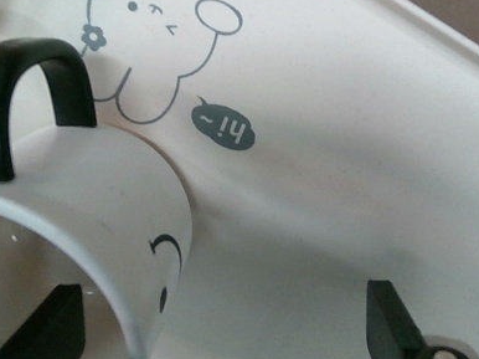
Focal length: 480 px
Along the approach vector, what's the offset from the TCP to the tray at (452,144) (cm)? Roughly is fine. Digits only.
4
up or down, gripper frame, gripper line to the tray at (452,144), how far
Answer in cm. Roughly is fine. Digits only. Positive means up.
+5
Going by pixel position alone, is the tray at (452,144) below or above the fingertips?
above
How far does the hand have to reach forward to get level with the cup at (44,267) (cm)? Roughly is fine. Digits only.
5
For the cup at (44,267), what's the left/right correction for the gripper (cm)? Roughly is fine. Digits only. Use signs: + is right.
-9
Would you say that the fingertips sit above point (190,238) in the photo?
no
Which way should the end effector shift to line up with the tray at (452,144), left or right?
right
